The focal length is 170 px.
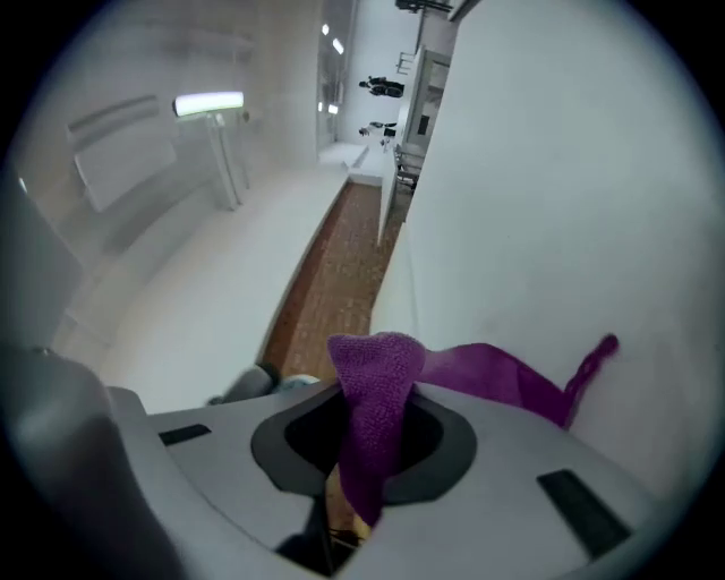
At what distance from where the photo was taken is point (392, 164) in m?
0.969

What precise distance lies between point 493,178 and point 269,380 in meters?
0.281

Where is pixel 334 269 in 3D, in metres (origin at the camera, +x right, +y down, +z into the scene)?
(-0.309, -0.240, 1.604)

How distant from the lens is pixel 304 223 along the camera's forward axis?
1787 mm

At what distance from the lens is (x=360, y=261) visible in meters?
1.712

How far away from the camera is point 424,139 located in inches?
28.18

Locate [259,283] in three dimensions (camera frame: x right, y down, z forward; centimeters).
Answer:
(-87.0, -8.6, 125.9)

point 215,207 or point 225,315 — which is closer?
point 225,315

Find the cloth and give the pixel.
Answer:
(374, 391)

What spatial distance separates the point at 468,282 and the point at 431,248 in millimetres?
136

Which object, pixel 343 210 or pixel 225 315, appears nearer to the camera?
pixel 225 315

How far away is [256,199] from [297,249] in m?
1.419

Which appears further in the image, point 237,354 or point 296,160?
point 296,160

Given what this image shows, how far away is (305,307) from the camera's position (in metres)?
1.325

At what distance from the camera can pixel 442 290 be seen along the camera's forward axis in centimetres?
24.2

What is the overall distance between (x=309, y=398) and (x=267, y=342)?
4.025ft

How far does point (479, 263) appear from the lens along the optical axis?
16.7 centimetres

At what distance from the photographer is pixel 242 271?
51.47 inches
